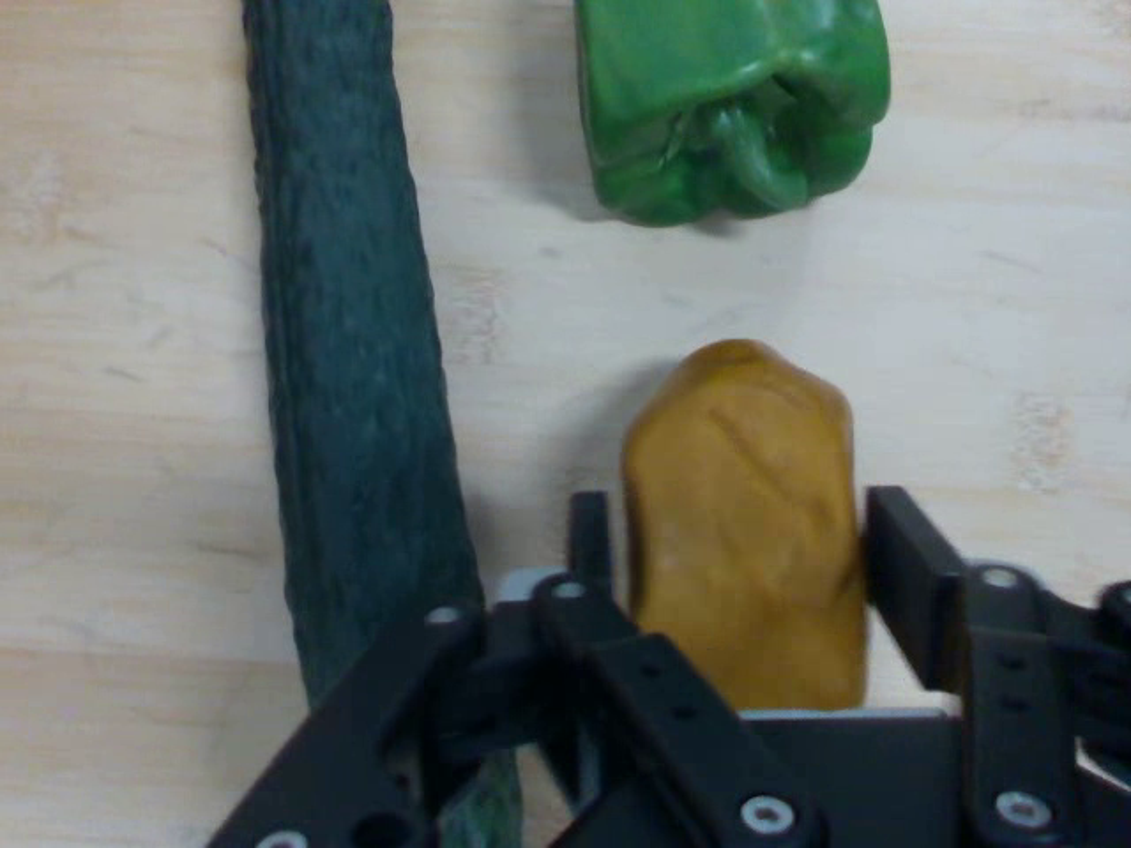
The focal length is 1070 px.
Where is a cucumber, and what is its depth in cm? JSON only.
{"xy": [371, 502], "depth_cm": 21.6}
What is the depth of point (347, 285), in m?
0.228
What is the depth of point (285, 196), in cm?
23.7
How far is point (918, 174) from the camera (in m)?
0.271
